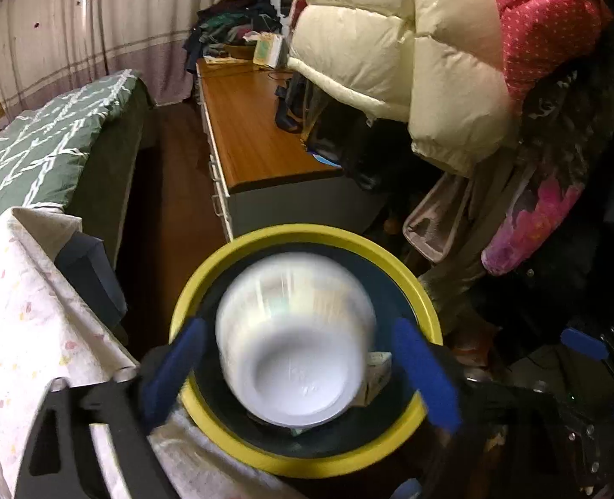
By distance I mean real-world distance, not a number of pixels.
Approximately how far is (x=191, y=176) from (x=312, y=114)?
3.926 ft

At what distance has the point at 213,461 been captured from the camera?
0.121 m

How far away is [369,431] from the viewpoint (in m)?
0.175

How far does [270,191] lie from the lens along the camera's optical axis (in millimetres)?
544

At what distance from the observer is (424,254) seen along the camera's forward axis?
0.335 m

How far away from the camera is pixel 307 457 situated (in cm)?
14.9

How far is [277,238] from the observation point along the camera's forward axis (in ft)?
0.880

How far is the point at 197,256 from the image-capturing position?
3.693ft

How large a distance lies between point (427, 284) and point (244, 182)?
39.6 cm

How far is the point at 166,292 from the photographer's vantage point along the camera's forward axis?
984 mm

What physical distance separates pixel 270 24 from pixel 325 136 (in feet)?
5.205

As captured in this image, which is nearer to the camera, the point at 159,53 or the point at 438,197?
the point at 438,197

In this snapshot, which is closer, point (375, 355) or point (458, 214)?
point (375, 355)

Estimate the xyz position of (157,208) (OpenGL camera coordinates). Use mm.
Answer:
(-827, 230, -1280)

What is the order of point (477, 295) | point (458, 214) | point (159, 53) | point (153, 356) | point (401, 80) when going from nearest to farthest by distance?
point (153, 356), point (401, 80), point (458, 214), point (477, 295), point (159, 53)

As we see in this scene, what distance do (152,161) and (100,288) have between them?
1552 millimetres

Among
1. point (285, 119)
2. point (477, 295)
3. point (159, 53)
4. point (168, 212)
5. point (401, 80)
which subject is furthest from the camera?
point (159, 53)

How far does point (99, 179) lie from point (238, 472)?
969 millimetres

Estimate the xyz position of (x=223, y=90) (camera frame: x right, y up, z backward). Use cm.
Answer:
(-33.6, 64.9, -89.8)

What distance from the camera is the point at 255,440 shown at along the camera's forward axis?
6.35 inches

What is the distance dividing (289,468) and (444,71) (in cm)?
33.8

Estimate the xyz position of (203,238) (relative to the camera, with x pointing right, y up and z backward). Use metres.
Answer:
(-0.492, 0.054, -1.195)

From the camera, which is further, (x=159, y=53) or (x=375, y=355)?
(x=159, y=53)
